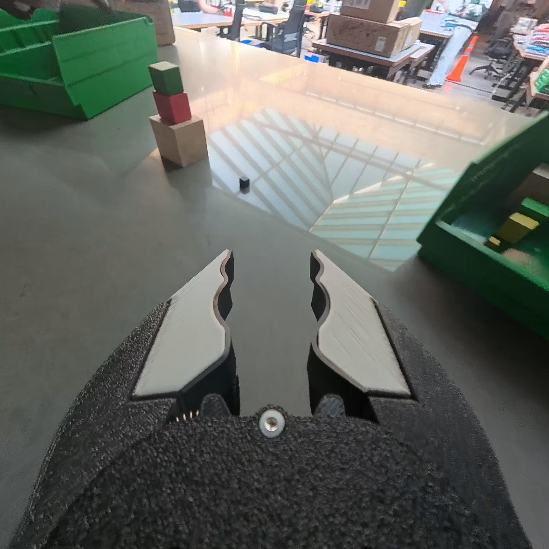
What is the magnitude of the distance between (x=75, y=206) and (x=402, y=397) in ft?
1.151

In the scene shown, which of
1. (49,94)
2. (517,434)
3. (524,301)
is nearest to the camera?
(517,434)

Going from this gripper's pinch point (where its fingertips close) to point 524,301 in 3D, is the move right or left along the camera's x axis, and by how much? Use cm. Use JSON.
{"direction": "right", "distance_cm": 21.3}

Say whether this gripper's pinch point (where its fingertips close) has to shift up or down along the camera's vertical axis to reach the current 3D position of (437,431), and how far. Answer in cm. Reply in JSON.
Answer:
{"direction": "down", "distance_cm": 5.1}

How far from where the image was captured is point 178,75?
27.7cm

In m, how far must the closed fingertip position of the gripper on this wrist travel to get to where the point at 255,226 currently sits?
0.128

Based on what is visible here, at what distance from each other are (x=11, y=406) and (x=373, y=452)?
0.221 metres

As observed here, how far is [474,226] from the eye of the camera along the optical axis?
0.981 feet

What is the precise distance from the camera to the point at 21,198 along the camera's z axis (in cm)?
26.6

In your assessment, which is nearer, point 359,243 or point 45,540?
point 45,540

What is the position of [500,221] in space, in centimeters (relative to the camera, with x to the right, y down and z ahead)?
(30.3, -7.2, 30.9)

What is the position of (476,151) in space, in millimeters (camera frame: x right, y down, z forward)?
(393, -239, 449)

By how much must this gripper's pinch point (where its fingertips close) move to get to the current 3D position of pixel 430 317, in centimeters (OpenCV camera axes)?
(14.6, 5.5, 6.3)

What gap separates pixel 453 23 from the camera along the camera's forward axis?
161.17 inches

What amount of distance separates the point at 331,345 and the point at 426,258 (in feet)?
0.790

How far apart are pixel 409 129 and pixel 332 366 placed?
598 mm

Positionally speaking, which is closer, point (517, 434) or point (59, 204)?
point (517, 434)

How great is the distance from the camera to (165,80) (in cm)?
26.7

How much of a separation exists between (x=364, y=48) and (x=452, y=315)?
2.652 meters

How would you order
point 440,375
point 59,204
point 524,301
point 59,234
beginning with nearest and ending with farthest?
point 440,375 < point 524,301 < point 59,234 < point 59,204

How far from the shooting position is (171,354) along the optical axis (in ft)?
0.233

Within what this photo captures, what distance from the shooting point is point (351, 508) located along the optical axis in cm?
4.0

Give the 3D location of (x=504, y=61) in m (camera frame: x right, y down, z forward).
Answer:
(4.593, -4.267, 4.604)

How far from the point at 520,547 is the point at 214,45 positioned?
117.0 centimetres

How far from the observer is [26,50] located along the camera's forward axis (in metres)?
0.437

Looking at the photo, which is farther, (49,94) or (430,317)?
(49,94)

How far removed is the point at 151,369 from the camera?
0.220 feet
